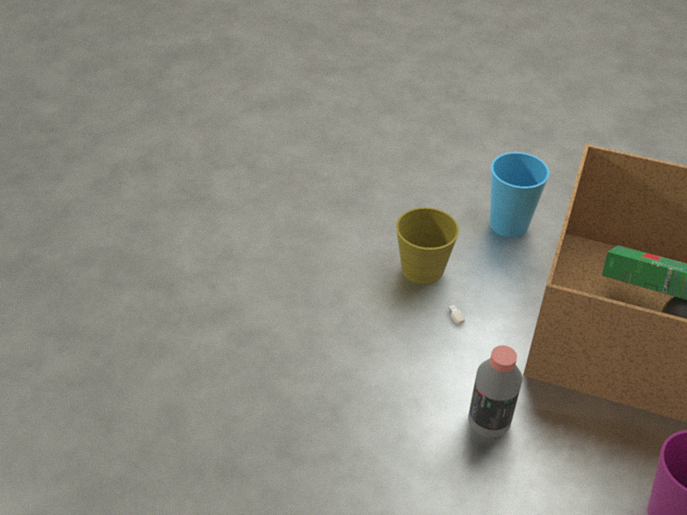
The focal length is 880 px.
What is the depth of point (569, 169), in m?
1.477
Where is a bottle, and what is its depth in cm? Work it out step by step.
Position in the image: (495, 393)
Opposite edges: (474, 385), (517, 396)
Size in pixels = √((517 - 474)² + (396 - 385)²) = 44 px
Actual size ≈ 5.2 cm
Distance = focal length · actual size / size in pixels = 880 · 5.2 / 44 = 104.0 cm
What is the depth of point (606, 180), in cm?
126.8
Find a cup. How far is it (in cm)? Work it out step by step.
Position in the image: (512, 199)
Opposite edges: (518, 236), (520, 153)
Size in pixels = √((520 - 518)² + (236 - 153)²) = 83 px
Actual size ≈ 12.7 cm
Distance = focal length · actual size / size in pixels = 880 · 12.7 / 83 = 134.7 cm
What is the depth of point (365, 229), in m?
1.360
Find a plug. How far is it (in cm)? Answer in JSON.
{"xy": [456, 315], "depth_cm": 122.1}
